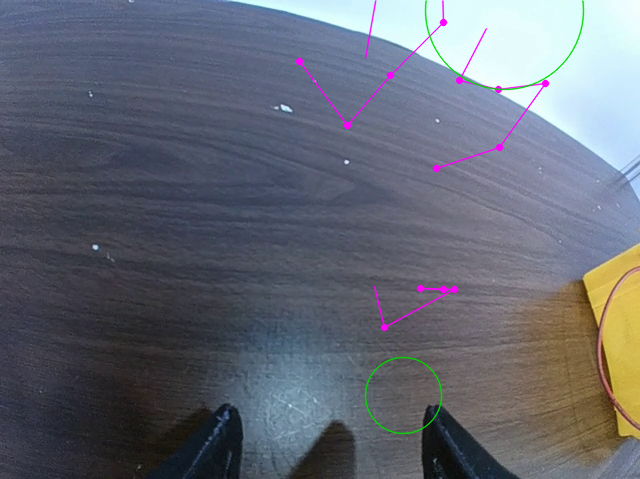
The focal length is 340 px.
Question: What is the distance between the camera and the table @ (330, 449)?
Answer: ~11.7cm

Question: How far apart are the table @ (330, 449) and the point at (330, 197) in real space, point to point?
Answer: ~12.4cm

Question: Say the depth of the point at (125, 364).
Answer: ~10.6cm

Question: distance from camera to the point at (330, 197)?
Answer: ~18.0cm

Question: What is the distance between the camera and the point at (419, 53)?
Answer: ~34.2cm

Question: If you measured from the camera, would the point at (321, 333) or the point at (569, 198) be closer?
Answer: the point at (321, 333)

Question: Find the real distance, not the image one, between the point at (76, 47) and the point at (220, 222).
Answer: ~19.9cm

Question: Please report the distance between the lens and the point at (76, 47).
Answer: ~17.2cm

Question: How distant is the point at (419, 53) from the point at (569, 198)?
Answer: ~24.1cm

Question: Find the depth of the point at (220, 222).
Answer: ~14.9cm

